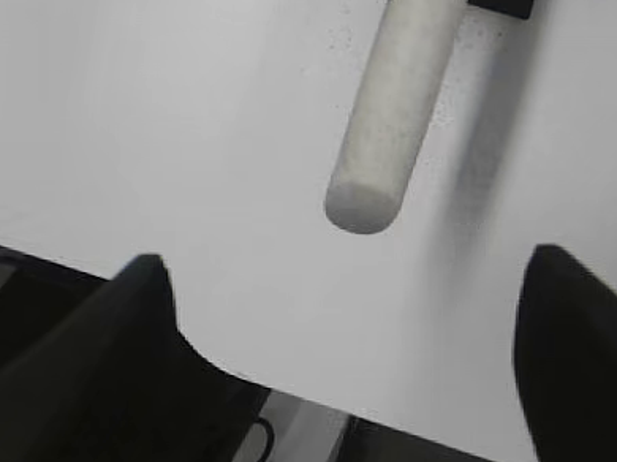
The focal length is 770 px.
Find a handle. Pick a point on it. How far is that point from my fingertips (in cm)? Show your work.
Where the fingertips would meet: pixel (348, 314), depth ≈ 12.1 cm
Handle: pixel (393, 109), depth ≈ 18.1 cm
Ahead = object depth - fingertip depth = 18.1 - 12.1 = 6.0 cm
Right of the fingertips ≈ 1.0 cm
Down from the fingertips ≈ -3.5 cm
Straight-line distance = √(ahead² + right² + down²) = √(6.0² + 1.0² + (-3.5)²) = 7.0 cm
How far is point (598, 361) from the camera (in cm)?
8.9
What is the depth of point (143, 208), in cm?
34.4
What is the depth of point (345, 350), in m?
0.342
